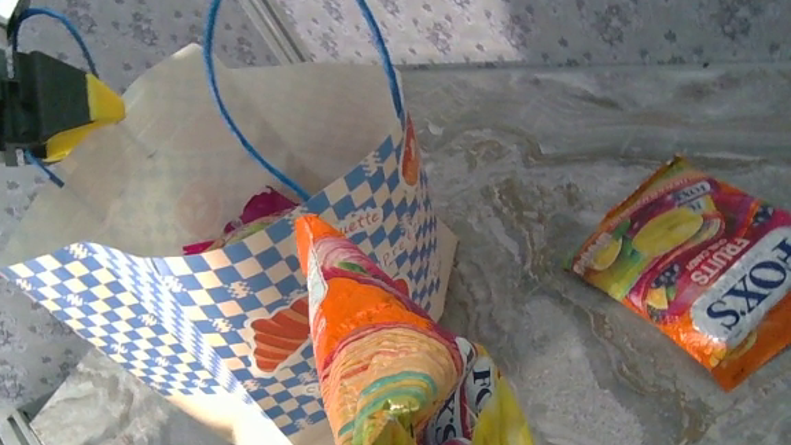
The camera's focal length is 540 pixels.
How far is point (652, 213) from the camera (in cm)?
42.1
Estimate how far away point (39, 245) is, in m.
0.390
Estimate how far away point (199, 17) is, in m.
0.829
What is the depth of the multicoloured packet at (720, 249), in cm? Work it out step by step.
True size: about 12.0 cm
Opposite edges: (659, 328), (759, 200)
Size in pixels = sqrt((759 - 659)^2 + (328 - 200)^2) = 162 px
Distance from the camera = focal length * true size / size in pixels = 540 * 12.0 / 162 = 40.0 cm
